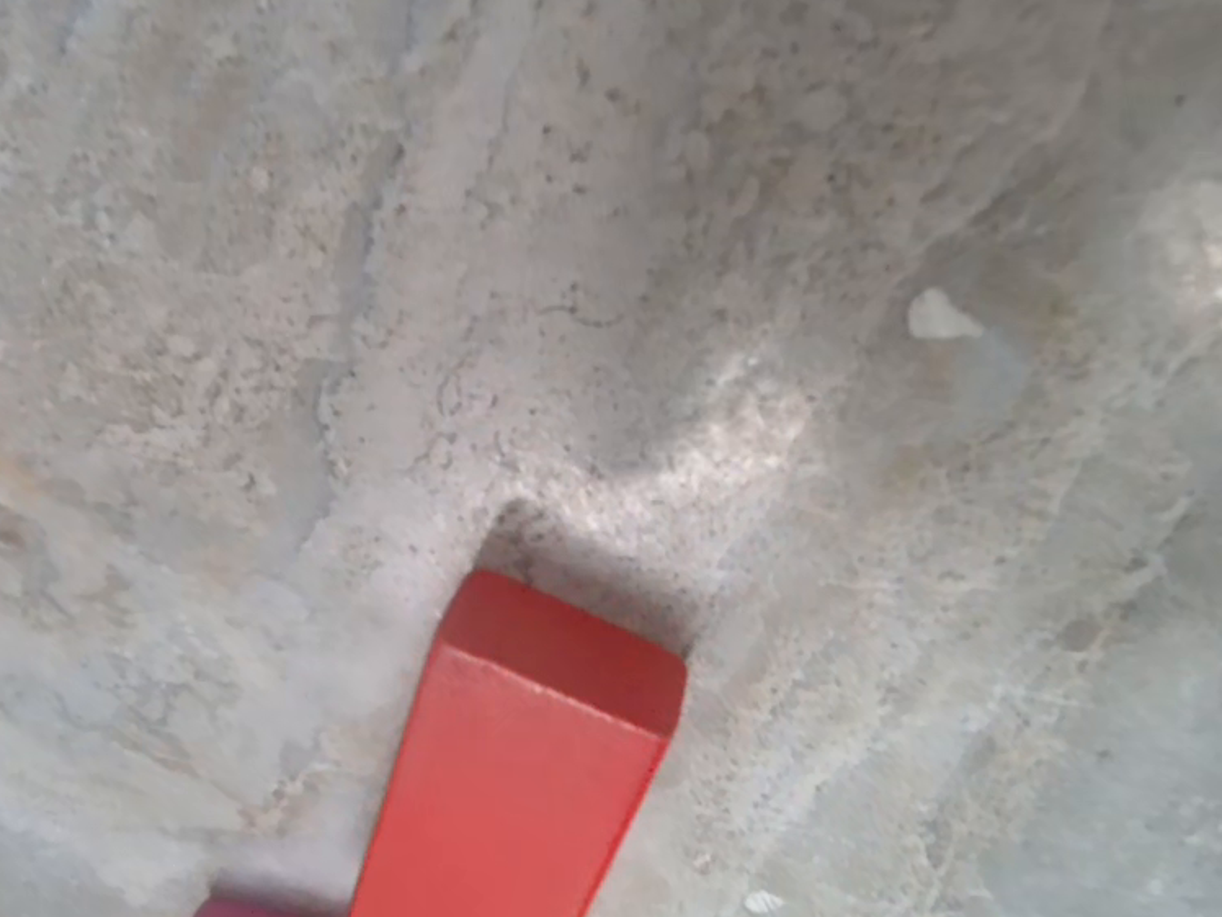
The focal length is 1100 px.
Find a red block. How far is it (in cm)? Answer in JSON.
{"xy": [546, 705], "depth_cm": 12.6}
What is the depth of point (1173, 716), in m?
0.125
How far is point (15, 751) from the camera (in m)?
0.171
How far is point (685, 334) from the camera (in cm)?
11.7
